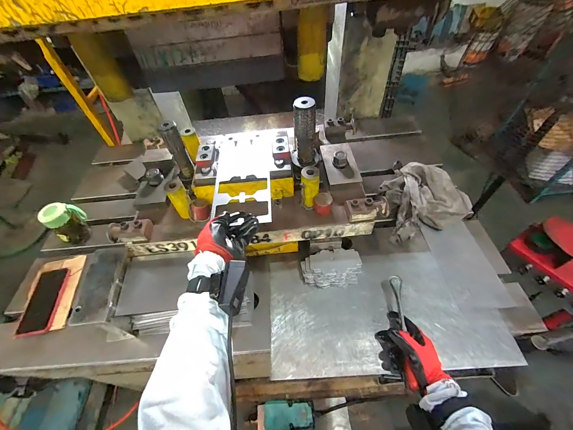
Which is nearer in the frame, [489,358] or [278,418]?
[489,358]

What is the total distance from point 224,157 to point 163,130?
0.460 feet

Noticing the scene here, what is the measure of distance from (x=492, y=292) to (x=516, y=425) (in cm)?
132.6

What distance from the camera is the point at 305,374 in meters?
0.537

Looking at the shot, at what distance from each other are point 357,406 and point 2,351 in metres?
1.240

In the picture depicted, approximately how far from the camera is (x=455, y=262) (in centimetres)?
66.4

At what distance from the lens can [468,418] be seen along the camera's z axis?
398mm

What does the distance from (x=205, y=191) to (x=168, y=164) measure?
0.201m

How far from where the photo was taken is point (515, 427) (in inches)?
53.12

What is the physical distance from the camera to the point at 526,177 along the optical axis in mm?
2068

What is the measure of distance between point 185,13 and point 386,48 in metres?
0.777

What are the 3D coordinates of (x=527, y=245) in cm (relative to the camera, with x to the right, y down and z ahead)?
(84.3, 10.7, 94.1)

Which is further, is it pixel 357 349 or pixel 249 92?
pixel 249 92

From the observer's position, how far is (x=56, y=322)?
62.5 cm

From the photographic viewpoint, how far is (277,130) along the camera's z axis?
27.23 inches

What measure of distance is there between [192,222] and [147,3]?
49.8 centimetres

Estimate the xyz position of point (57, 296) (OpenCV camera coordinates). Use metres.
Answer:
(-0.579, 0.205, 0.659)

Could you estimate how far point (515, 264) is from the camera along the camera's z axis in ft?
3.321

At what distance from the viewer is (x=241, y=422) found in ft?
3.899

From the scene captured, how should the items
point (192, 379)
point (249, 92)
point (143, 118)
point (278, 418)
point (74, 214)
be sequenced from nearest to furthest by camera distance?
point (192, 379) → point (74, 214) → point (143, 118) → point (278, 418) → point (249, 92)

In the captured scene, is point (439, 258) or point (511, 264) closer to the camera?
point (439, 258)

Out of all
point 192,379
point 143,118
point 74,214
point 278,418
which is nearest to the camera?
point 192,379

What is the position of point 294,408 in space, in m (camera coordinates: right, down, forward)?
(0.033, 0.798, 1.098)
